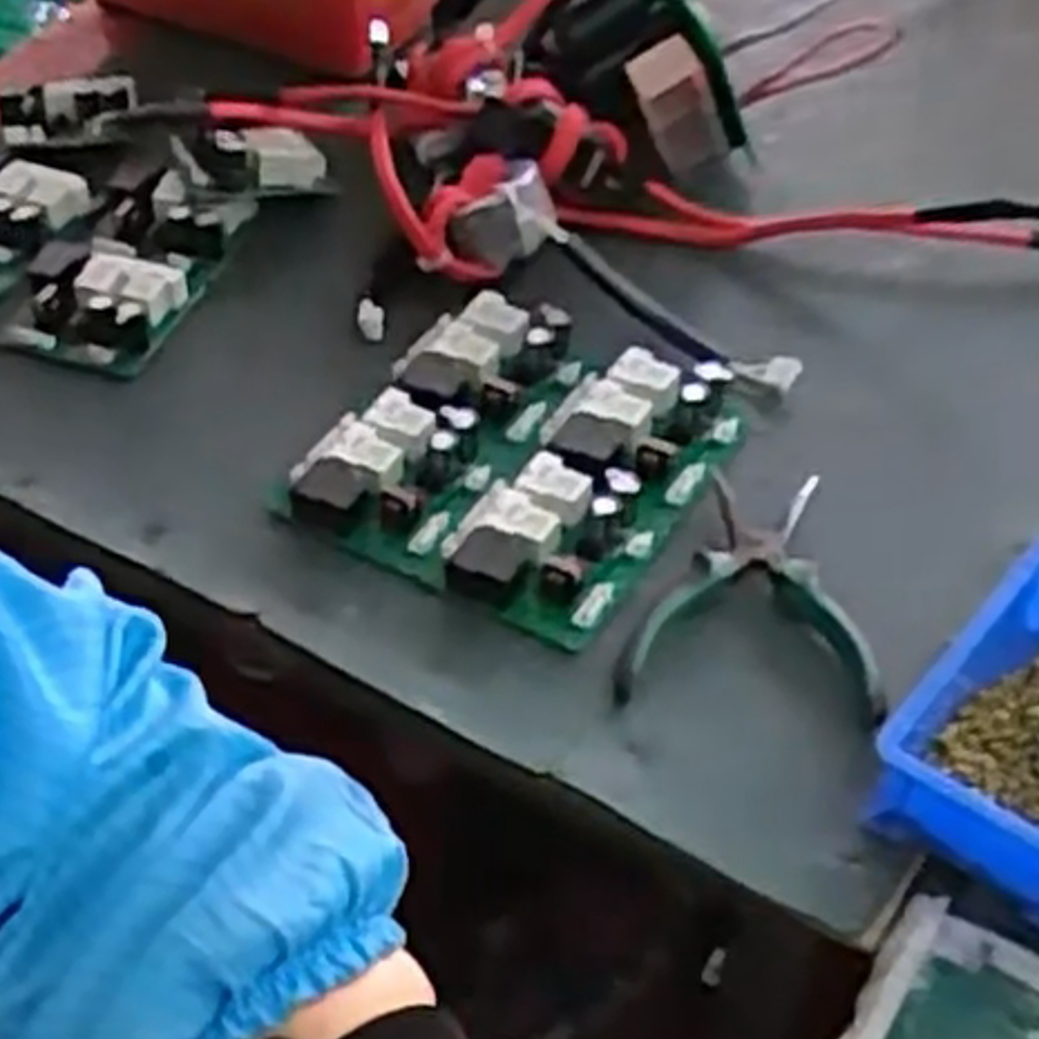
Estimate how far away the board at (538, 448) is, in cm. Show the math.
Endpoints: (347, 412), (658, 556)
Actual size ≈ 17.4 cm
Apparent size = sqrt((658 - 347)^2 + (556 - 412)^2) = 343 px
Focal length ≈ 1460 px
Distance from the camera = focal length * actual size / apparent size = 1460 * 17.4 / 343 = 74.1 cm
